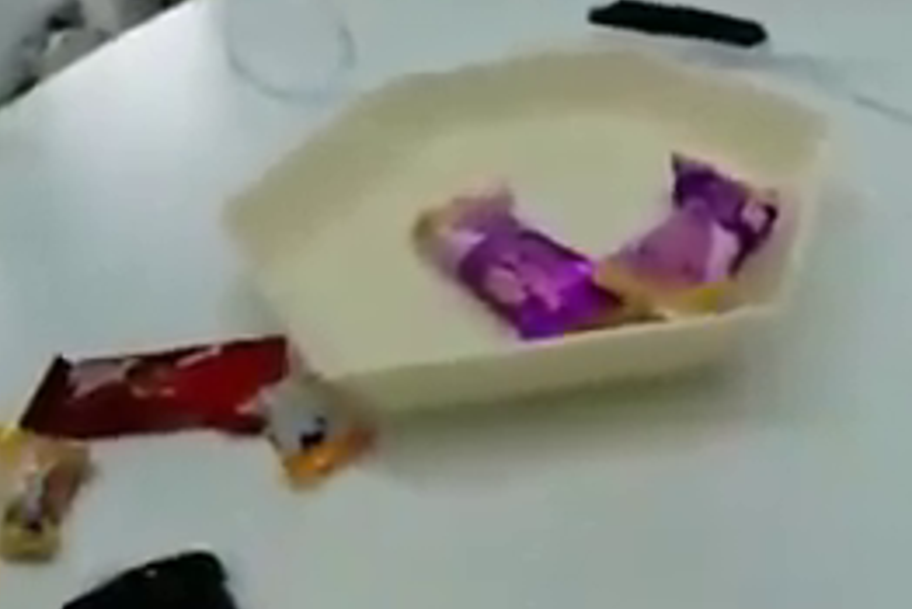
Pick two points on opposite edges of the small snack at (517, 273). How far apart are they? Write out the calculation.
Real span ≈ 2.8 cm
Edges: (488, 309), (547, 236)
Span in the image = √((547 − 488)² + (309 − 236)²) = 94 px
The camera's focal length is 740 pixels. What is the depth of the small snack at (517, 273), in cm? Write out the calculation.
Depth = focal length × real span / span in the image = 740 × 2.8 / 94 = 22.0 cm
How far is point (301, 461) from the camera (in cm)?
19.1
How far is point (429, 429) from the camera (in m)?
0.201
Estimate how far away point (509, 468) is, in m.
0.186
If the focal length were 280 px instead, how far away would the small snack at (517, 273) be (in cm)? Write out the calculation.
Depth = focal length × real span / span in the image = 280 × 2.8 / 94 = 8.3 cm
